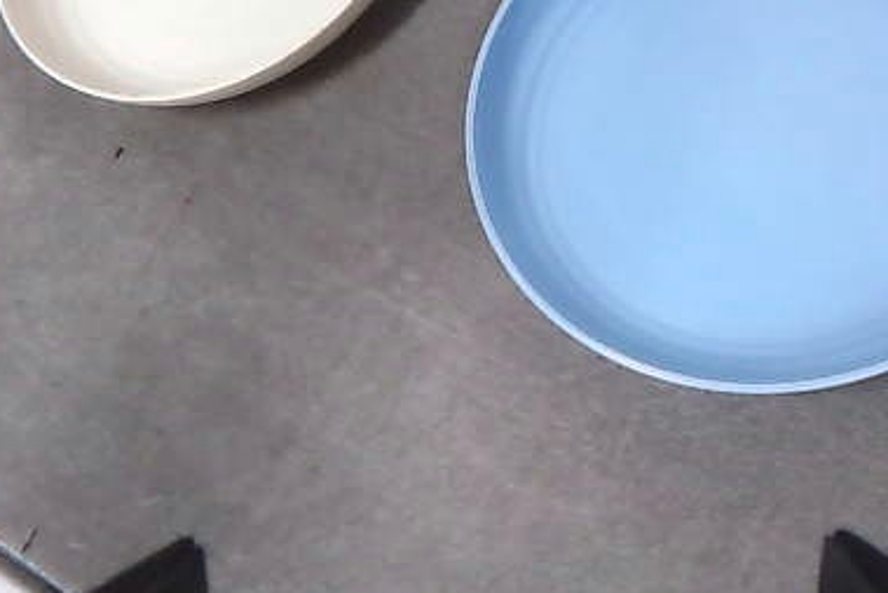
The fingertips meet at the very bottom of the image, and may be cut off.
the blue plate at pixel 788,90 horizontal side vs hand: Right
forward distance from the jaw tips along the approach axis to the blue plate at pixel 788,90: 0.26m
